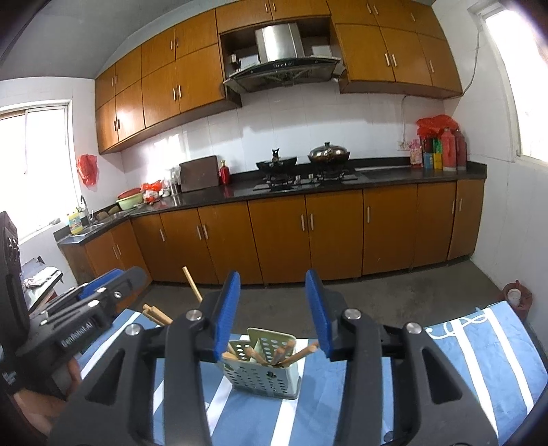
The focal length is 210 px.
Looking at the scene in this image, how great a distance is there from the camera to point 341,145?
166.8 cm

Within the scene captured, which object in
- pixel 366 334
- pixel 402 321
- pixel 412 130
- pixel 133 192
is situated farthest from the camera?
pixel 133 192

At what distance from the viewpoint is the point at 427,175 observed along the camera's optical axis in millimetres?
1203

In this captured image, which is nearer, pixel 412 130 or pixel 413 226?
pixel 413 226

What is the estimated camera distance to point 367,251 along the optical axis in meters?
1.378

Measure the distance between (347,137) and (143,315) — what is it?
1851 millimetres

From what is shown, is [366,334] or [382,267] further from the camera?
[382,267]

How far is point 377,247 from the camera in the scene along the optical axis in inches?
53.42

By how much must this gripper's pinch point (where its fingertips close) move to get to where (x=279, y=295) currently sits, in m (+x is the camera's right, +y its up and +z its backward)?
(0.051, -0.505, -1.394)

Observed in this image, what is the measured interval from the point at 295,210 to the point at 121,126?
1.850 m

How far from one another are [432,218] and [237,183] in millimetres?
1631

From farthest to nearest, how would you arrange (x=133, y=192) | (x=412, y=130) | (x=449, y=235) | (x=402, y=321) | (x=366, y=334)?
(x=133, y=192) > (x=412, y=130) > (x=449, y=235) > (x=402, y=321) > (x=366, y=334)

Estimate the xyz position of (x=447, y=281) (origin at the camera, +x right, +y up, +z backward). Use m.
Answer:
(1.359, -0.447, -1.168)

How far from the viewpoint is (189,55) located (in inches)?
47.51

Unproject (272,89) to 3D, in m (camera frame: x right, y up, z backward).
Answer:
(-0.006, 1.177, -1.582)

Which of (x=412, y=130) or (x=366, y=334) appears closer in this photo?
(x=366, y=334)

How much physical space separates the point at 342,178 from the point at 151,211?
1496 millimetres

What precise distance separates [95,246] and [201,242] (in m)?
0.890

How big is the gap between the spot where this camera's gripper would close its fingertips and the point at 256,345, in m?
0.233

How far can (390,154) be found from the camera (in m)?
1.614

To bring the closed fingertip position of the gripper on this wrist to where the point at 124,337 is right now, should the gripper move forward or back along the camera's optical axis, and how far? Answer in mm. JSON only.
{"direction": "back", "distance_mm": 71}

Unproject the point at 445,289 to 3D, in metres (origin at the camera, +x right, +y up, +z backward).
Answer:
(1.269, -0.483, -1.100)

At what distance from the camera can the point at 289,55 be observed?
119.8 centimetres

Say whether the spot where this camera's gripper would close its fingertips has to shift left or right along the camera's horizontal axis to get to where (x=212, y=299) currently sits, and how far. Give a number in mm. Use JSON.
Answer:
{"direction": "left", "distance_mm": 30}

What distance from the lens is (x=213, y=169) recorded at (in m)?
1.849

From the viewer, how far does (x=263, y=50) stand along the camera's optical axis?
1206 millimetres

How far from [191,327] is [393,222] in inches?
58.16
